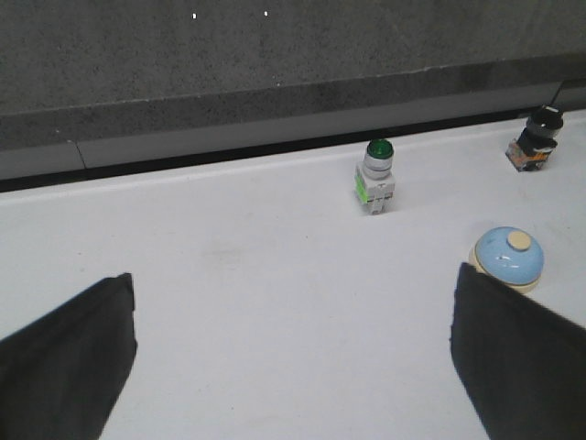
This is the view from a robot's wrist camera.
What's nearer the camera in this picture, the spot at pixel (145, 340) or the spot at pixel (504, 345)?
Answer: spot at pixel (504, 345)
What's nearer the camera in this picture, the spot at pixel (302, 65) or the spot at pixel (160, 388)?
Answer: spot at pixel (160, 388)
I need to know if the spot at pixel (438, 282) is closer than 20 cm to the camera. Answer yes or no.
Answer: No
